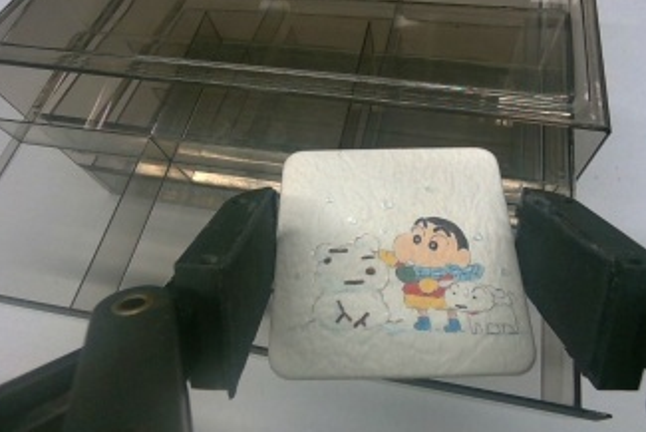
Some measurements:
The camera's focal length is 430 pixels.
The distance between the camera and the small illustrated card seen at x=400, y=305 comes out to 8 centimetres.
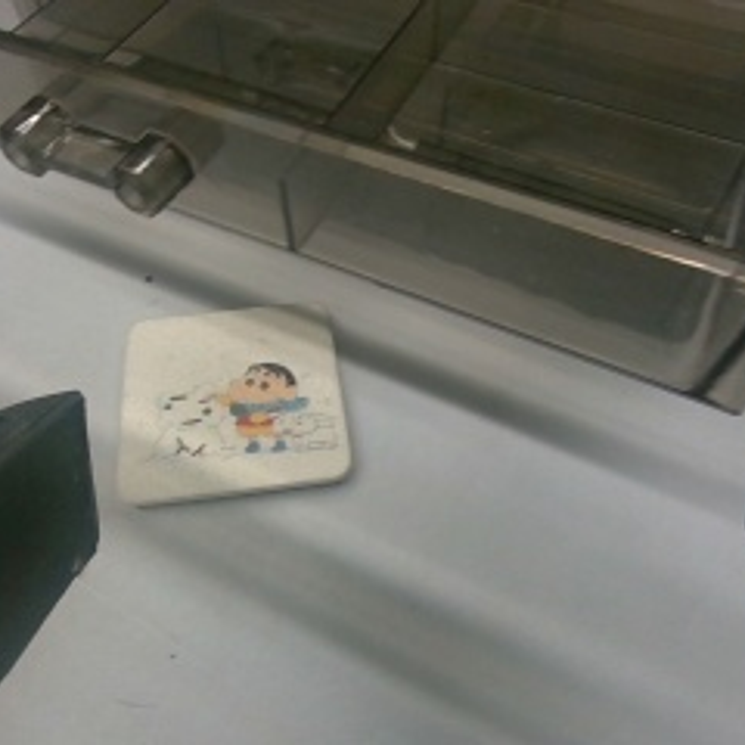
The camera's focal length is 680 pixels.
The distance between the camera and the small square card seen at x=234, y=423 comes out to 17 centimetres.
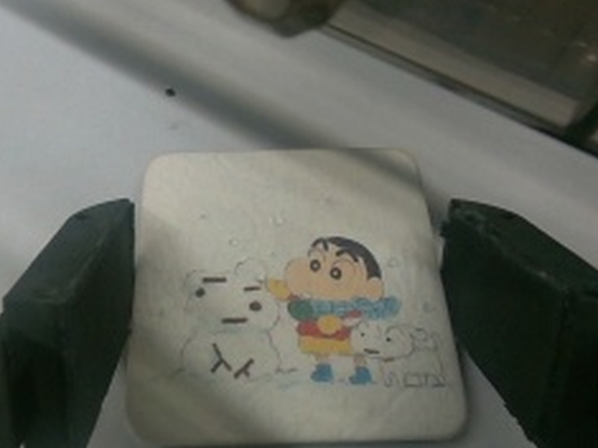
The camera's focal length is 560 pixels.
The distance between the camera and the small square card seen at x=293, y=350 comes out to 8 centimetres.
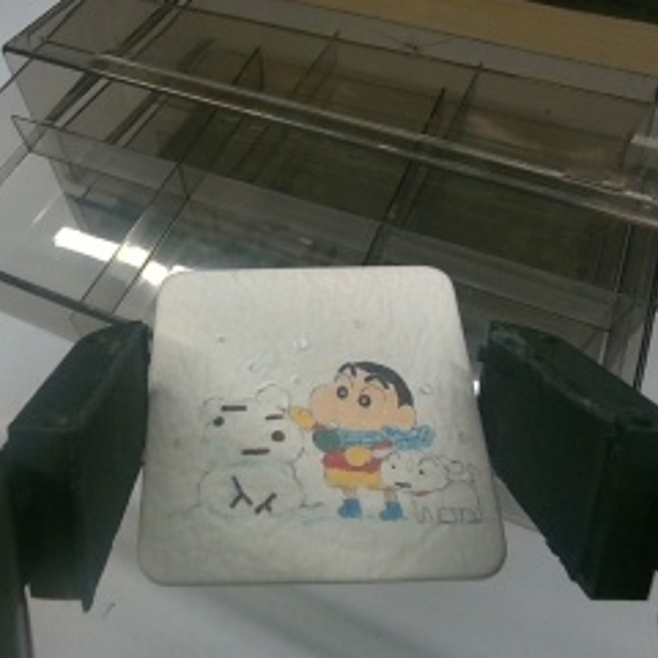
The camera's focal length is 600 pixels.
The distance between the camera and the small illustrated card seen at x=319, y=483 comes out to 8 centimetres.
